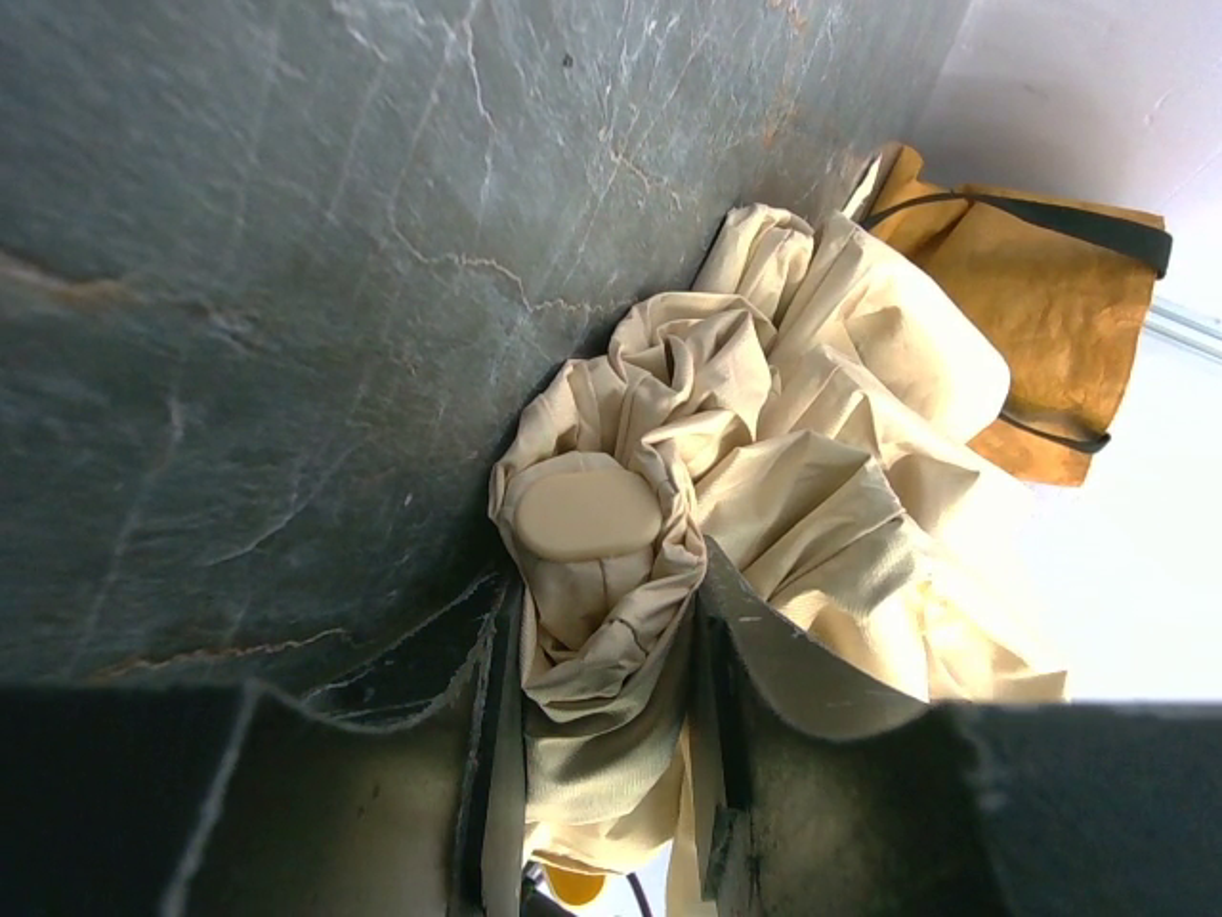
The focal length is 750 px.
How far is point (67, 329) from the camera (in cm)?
4.5
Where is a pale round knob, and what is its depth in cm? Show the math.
Position in the image: (600, 514)
Edge pixels: (514, 524), (658, 507)
Size in pixels = sqrt((658 - 514)^2 + (524 - 507)^2) = 145 px
Actual size: about 2.2 cm
Depth = focal length * actual size / size in pixels = 750 * 2.2 / 145 = 11.4 cm
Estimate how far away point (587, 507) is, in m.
0.12
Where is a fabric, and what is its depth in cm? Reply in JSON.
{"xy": [795, 402], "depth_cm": 16.2}
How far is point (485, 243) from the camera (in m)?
0.09
